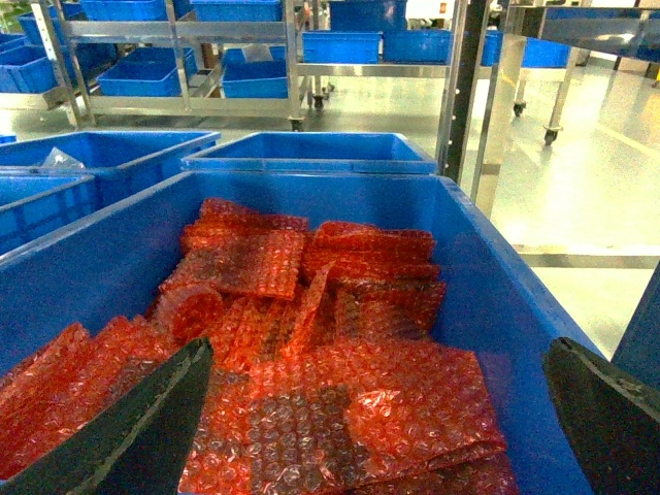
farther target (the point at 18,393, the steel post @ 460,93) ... The steel post @ 460,93
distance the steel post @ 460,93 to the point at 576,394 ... 0.750 m
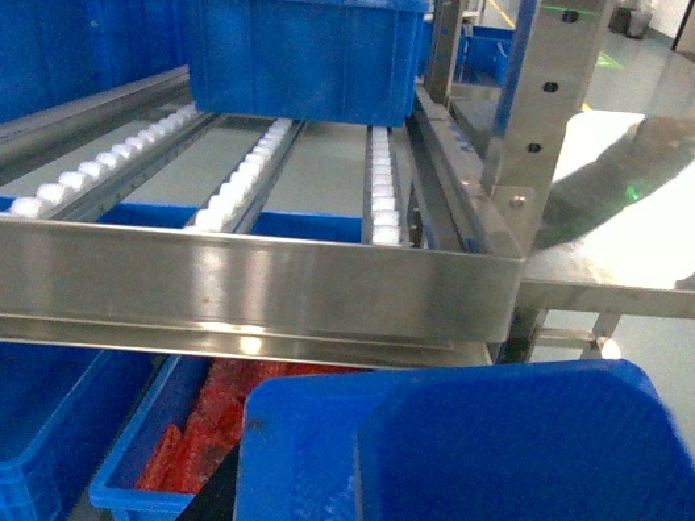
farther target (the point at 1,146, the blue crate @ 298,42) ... The blue crate @ 298,42
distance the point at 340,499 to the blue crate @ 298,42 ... 0.746 m
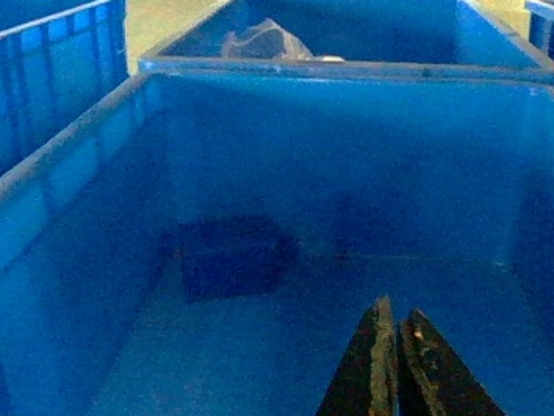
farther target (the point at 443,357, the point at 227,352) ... The point at 227,352
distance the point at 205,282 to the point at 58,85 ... 0.391 m
